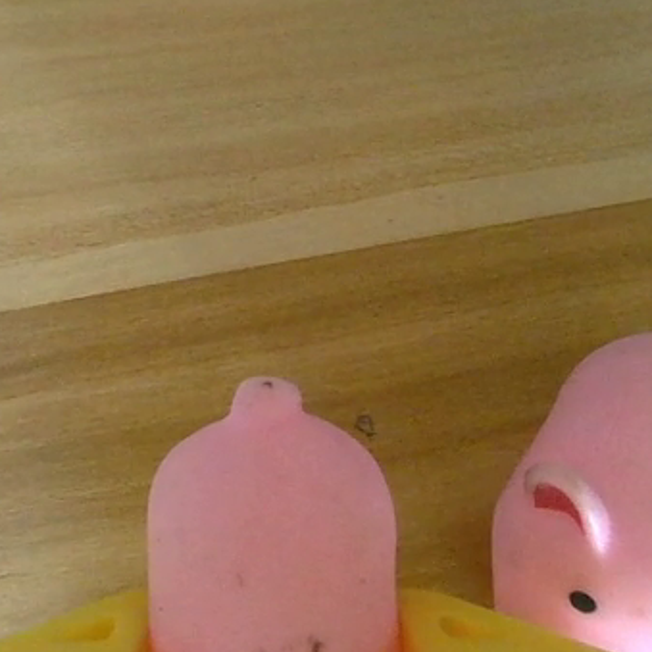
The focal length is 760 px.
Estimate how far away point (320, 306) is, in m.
0.12
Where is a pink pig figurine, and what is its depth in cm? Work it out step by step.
Pixel: (274, 558)
Edges: (147, 592), (397, 592)
Size in pixels = 397 − 147 = 250 px
Real size ≈ 2.6 cm
Depth = focal length × real size / size in pixels = 760 × 2.6 / 250 = 7.9 cm
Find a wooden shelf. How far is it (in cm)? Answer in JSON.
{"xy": [225, 174], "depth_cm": 13.6}
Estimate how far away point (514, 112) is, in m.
0.14
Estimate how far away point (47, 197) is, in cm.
13.5
